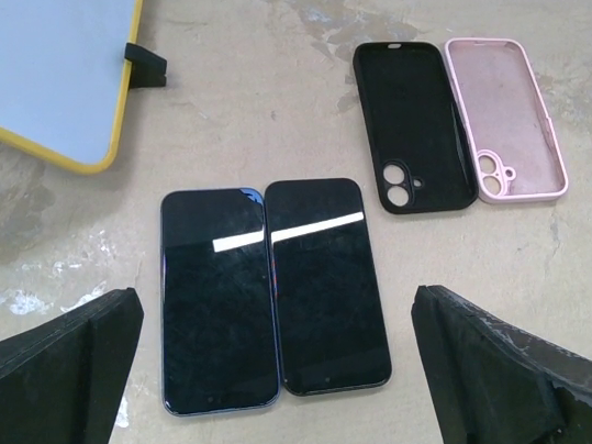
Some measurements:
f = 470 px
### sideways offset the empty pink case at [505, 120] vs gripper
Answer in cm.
17.5cm right.

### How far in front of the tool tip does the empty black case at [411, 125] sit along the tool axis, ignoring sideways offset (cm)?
22.4cm.

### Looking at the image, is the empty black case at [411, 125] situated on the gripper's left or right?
Right.

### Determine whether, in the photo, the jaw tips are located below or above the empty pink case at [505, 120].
Below.

